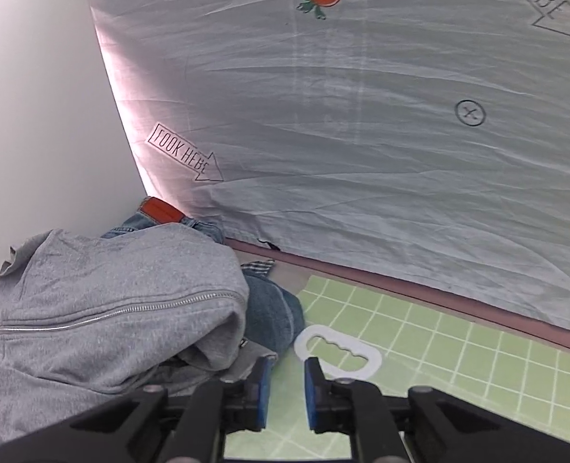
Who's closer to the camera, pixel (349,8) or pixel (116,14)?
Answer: Pixel (349,8).
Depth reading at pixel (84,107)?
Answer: 454 millimetres.
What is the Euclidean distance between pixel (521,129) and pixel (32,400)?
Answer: 532 millimetres.
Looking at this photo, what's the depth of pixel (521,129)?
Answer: 272 millimetres.
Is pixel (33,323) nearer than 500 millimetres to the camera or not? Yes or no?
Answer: Yes.
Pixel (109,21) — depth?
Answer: 429 millimetres.
